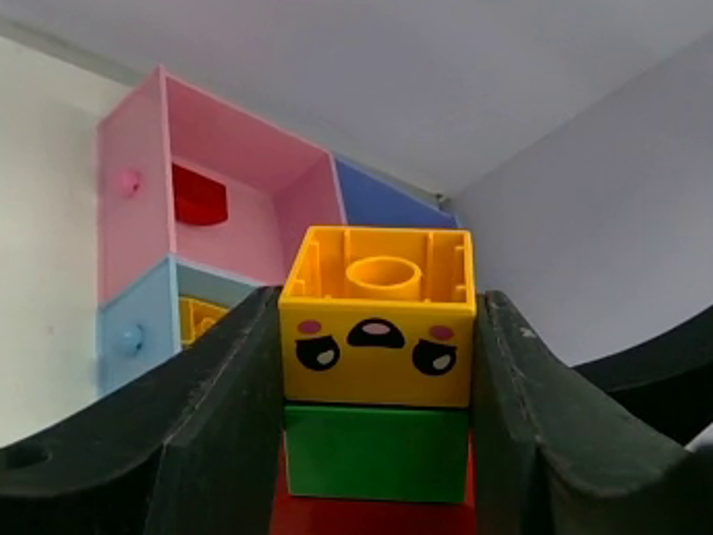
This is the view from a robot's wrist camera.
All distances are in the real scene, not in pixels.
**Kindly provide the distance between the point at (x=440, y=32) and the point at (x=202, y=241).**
11.4 in.

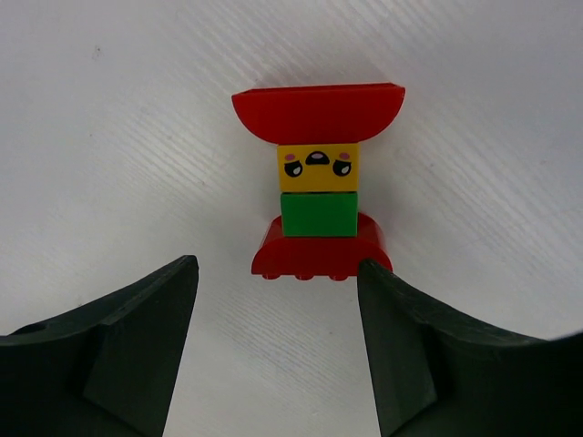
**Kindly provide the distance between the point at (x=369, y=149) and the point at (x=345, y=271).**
2.2 in.

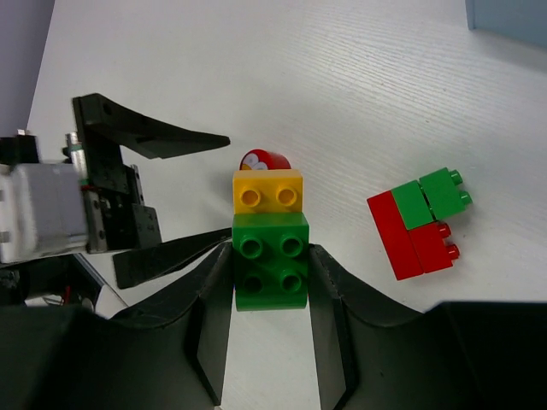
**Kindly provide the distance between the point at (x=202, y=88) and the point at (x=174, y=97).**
1.8 in.

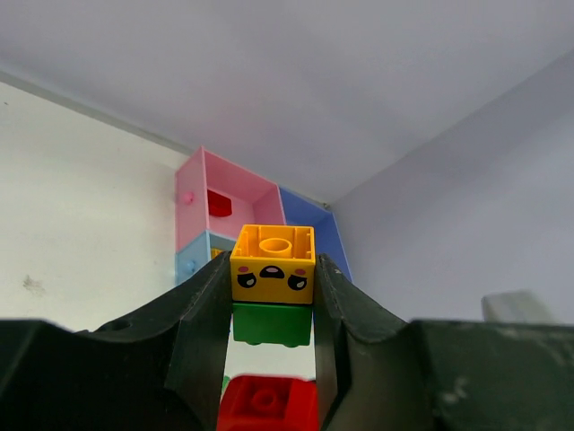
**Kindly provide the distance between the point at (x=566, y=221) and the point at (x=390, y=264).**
13.0 in.

